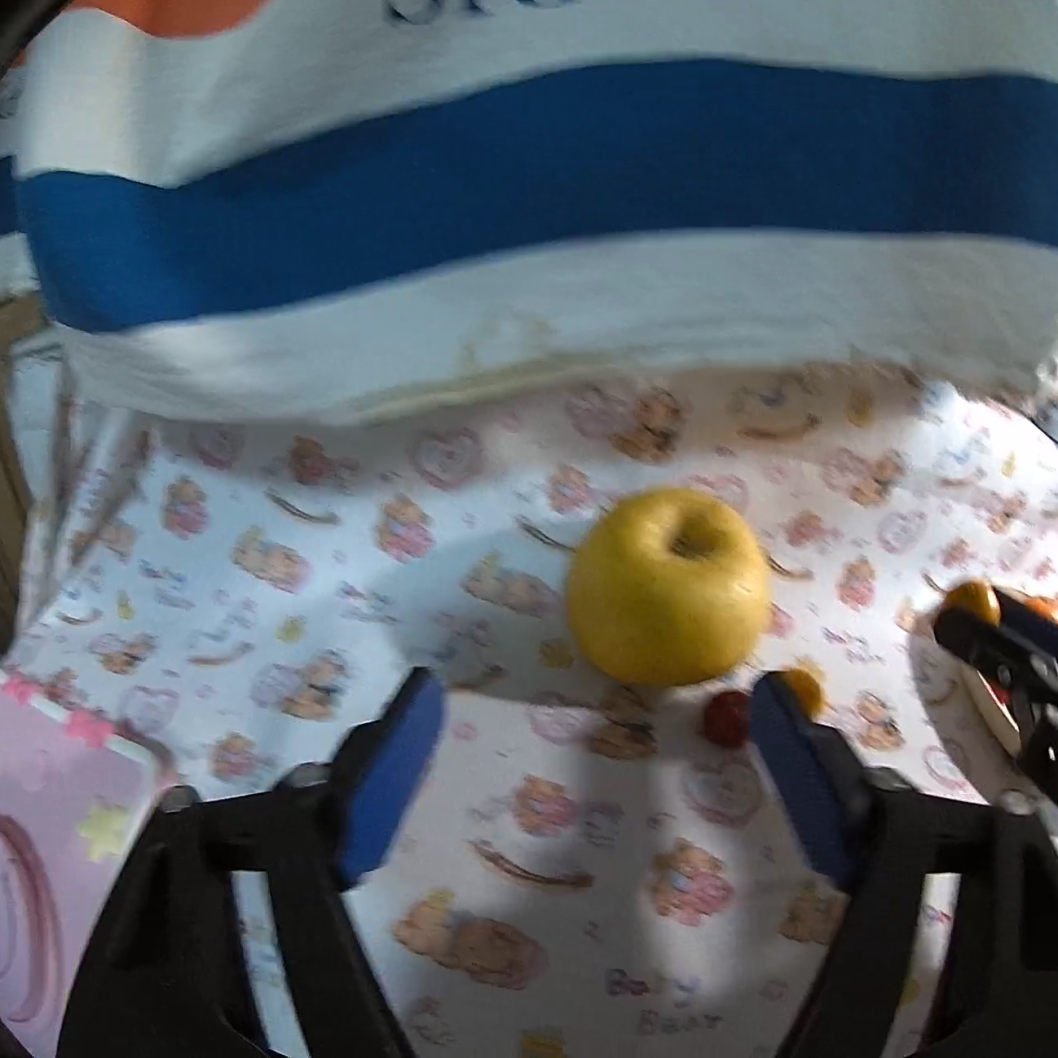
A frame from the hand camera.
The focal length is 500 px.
The real-world width of the big yellow apple near x=668, y=581 is close to 8 centimetres.
Out of the striped towel near x=333, y=209 and the big yellow apple near x=668, y=581, closest to the camera is the striped towel.
In the real scene, the big yellow apple near x=668, y=581 and the striped towel near x=333, y=209 are separated by 17 centimetres, point to point.
